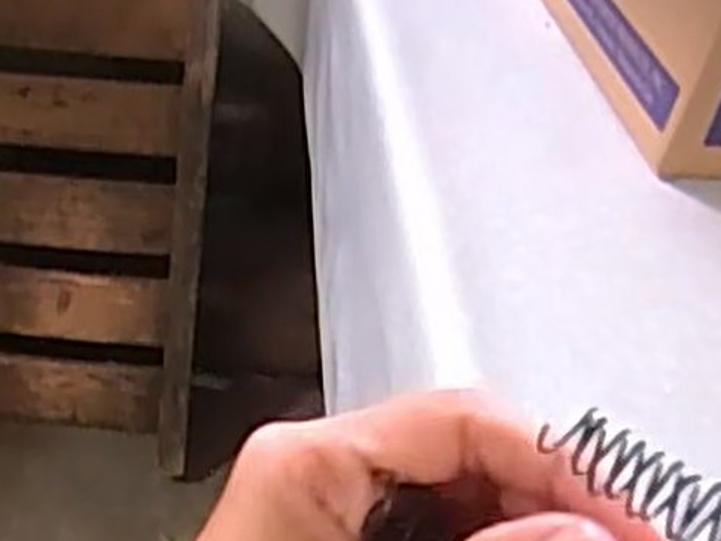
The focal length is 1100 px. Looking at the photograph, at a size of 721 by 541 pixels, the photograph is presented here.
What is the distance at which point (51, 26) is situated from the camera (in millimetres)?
1220

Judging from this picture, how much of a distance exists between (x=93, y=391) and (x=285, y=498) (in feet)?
4.153

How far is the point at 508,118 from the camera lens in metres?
0.672

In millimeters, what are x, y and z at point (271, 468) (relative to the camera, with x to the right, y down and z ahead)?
(-19, 40, 232)

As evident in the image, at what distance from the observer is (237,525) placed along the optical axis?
0.760ft

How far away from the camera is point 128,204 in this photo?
131.6 cm

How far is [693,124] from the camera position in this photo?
2.065 feet

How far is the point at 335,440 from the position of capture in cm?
23.2

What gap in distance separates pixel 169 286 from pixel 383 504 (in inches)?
45.53

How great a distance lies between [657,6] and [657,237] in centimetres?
12.9

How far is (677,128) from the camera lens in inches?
25.00

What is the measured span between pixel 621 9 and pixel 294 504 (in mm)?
522

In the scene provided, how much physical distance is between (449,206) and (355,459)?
40.0 centimetres

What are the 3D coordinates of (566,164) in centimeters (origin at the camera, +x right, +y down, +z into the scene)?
(11.3, -6.1, 64.7)

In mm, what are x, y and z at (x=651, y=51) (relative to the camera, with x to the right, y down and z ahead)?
(160, -123, 643)

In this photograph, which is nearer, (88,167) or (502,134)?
(502,134)

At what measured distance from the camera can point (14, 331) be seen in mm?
1379

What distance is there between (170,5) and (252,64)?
6.43 inches

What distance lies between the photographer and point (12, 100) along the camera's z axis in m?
1.252
